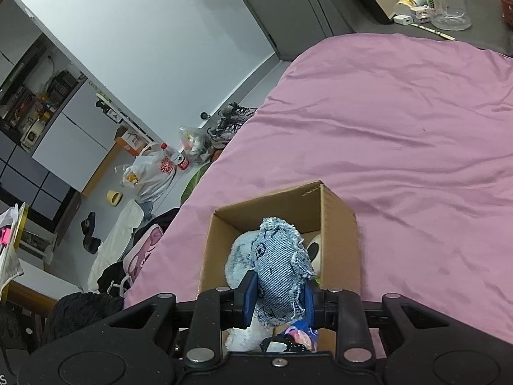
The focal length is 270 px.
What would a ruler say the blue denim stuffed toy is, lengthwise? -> 5.6 cm.
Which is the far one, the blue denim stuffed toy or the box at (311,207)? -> The box.
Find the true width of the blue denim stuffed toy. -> 2.8 cm.
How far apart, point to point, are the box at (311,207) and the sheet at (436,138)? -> 21.2 cm.
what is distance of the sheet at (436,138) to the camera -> 32.0 cm.
